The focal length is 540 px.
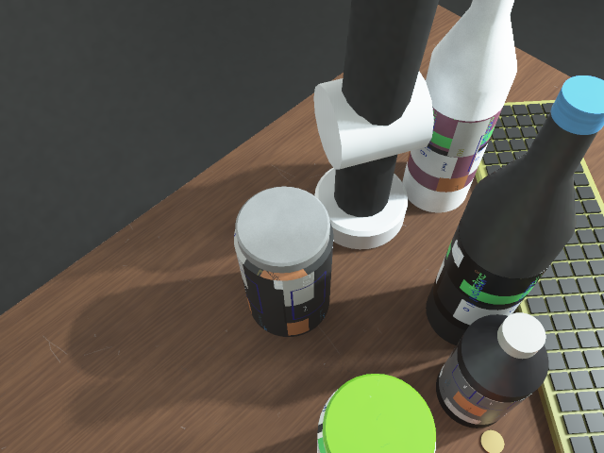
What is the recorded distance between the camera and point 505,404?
421 millimetres

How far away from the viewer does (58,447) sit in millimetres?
490

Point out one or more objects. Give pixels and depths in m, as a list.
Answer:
- coin (492, 442): 0.484 m
- jar (285, 260): 0.419 m
- bottle (493, 369): 0.400 m

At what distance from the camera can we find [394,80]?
40.7 centimetres

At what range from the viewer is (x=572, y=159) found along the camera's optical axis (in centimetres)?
32.5

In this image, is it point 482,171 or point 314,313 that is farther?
point 482,171

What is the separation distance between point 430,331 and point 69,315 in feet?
1.221

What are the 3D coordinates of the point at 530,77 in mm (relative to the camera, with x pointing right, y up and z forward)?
(313, 203, 736)

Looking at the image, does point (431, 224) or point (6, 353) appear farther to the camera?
point (431, 224)

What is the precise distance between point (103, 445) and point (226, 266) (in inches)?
8.21

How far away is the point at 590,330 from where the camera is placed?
52.6 cm

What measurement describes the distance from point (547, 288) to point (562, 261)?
0.040m

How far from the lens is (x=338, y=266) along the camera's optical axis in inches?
23.01

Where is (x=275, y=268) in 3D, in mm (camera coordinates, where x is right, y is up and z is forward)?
(-21, -33, 422)

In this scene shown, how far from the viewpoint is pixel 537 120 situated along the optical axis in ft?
2.202

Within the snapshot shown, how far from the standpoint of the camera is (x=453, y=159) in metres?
0.540

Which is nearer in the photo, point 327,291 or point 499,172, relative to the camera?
point 499,172

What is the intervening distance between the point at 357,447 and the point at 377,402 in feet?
0.108
